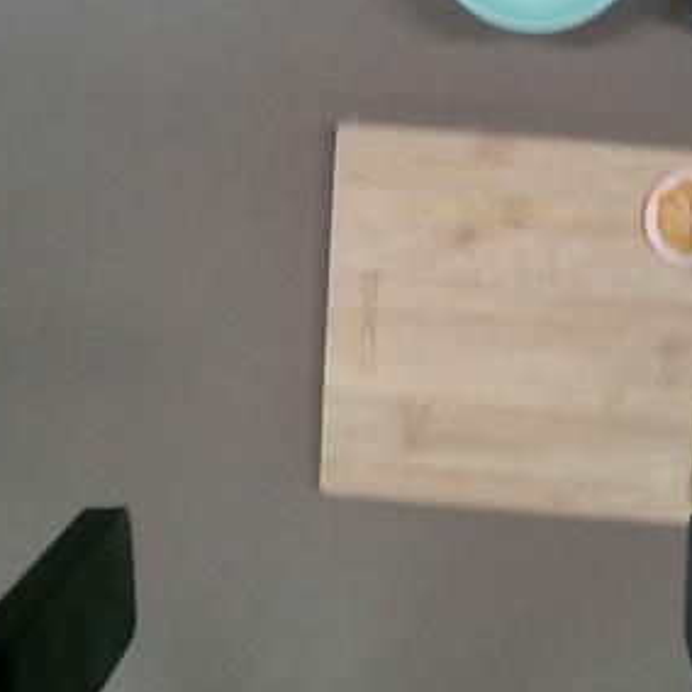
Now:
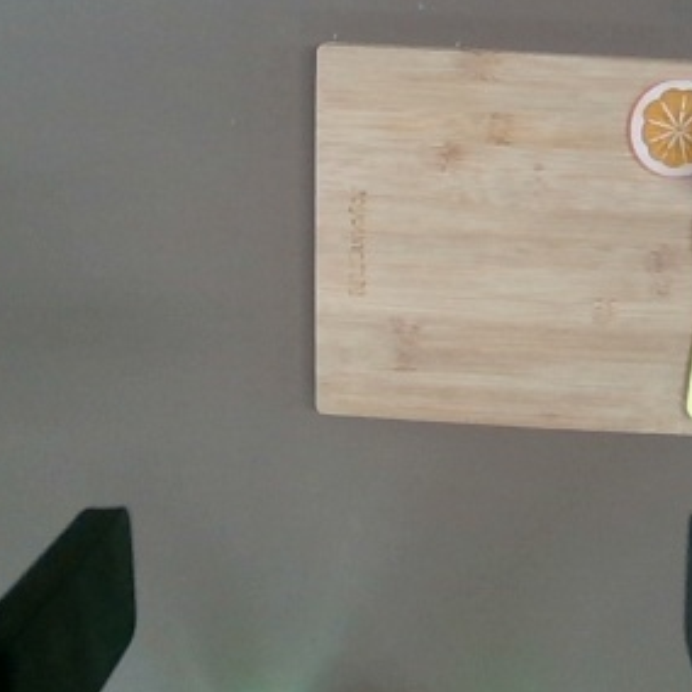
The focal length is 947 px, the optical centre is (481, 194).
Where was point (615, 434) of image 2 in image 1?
[621, 521]
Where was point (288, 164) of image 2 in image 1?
[303, 240]
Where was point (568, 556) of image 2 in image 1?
[570, 645]
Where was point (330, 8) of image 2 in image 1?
[351, 88]
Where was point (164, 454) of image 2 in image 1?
[162, 529]
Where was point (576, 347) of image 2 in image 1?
[584, 432]
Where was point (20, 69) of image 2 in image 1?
[40, 138]
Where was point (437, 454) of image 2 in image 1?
[440, 536]
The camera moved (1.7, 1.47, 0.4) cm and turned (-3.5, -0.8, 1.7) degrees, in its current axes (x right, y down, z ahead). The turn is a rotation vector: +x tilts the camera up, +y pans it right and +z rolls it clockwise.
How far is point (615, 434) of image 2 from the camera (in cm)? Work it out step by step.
In image 1: (621, 521)
Lens distortion: small
With the camera's turn undone = (621, 521) rotated by (3.5, 0.8, -1.7) degrees = (640, 454)
Shift in x = 640 - 615 = 25 px
Pixels from centre = 640 - 481 = 159 px
Depth = (focal length * move right - pixels from centre * move ahead) / shift = (947 * 1.7 - 159 * 0.4) / 25 = (1609.9 - 63.6) / 25 = 1546.3 / 25 = 61.9 cm
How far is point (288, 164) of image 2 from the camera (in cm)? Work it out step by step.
In image 1: (303, 240)
Lens distortion: small
With the camera's turn undone = (303, 240) rotated by (3.5, 0.8, -1.7) degrees = (317, 187)
Shift in x = 317 - 288 = 29 px
Pixels from centre = 317 - 481 = -164 px
Depth = (focal length * move right - pixels from centre * move ahead) / shift = (947 * 1.7 - (-164) * 0.4) / 29 = (1609.9 - (-65.6)) / 29 = 1675.5 / 29 = 57.8 cm
